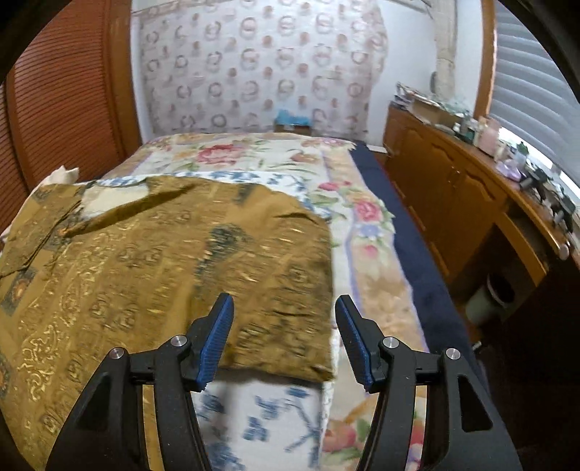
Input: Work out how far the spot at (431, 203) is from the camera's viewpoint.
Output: 119.0 cm
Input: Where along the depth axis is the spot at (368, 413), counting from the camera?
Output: 29.8 cm
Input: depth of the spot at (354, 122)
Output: 177.8 cm
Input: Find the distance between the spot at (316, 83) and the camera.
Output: 158.7 cm
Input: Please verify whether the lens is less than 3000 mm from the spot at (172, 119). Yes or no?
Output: yes
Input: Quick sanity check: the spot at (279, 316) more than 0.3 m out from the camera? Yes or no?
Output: no
